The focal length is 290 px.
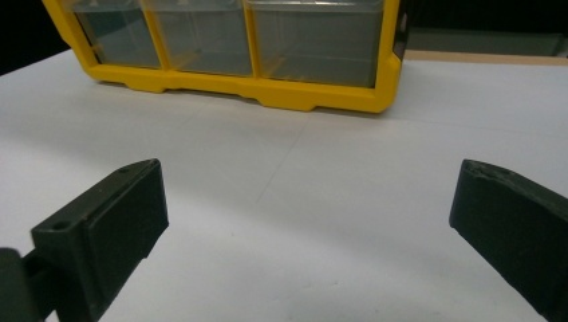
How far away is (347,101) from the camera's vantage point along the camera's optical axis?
25.5 centimetres

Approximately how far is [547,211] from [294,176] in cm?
15.8

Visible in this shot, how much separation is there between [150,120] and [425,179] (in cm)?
26.1

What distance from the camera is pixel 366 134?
24.4 cm

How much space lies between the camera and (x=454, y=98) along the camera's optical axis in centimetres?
27.4

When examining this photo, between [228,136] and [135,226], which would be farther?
[228,136]

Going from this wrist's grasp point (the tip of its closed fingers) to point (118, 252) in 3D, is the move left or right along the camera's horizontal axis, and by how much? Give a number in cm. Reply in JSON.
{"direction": "left", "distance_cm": 4.7}

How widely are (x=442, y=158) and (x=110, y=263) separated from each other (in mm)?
215

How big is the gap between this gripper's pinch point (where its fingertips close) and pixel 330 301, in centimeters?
6.9

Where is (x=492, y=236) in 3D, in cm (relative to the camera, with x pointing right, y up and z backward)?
(5.6, -2.0, -7.8)

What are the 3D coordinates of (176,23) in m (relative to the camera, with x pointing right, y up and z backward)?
(-0.108, 0.140, -0.293)

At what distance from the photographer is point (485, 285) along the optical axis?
14.0cm

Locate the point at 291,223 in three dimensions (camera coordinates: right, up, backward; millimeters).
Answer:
(5, -38, -181)

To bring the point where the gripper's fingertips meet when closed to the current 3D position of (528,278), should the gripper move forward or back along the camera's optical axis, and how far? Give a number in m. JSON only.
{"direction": "back", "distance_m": 0.043}

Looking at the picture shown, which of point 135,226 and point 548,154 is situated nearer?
point 135,226

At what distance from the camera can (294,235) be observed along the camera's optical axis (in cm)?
17.4

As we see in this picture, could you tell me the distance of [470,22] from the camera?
1.273 meters

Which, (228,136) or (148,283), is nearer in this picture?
(148,283)

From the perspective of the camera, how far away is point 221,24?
0.272 metres

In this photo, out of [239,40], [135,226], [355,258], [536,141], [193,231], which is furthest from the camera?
[239,40]

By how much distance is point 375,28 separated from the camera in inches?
8.71

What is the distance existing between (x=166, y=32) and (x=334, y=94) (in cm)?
19.1

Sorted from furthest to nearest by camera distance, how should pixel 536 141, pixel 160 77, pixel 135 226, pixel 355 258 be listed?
1. pixel 160 77
2. pixel 536 141
3. pixel 355 258
4. pixel 135 226

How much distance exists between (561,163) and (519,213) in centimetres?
18.3

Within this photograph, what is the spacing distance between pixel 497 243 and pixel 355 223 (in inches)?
4.02

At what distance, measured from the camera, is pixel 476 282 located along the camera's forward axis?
0.466 ft

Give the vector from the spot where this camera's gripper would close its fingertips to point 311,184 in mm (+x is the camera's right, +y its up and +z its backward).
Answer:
(11, -8, -93)
